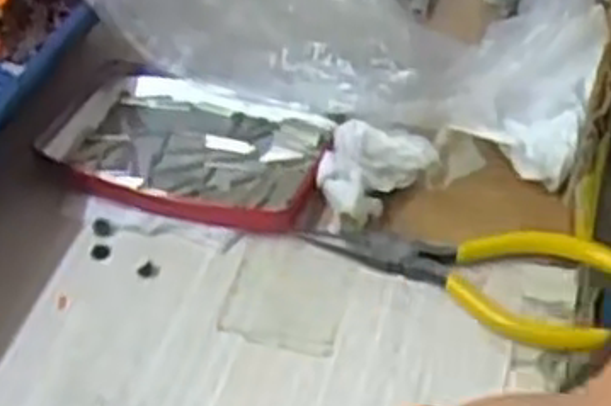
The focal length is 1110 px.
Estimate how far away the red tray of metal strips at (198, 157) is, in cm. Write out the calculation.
Edges: (58, 117), (316, 195)
Actual span ≈ 11.7 cm
Span in pixels = sqrt((316 - 58)^2 + (195 - 117)^2) = 270 px
Distance = focal length * actual span / span in pixels = 1110 * 11.7 / 270 = 48.1 cm
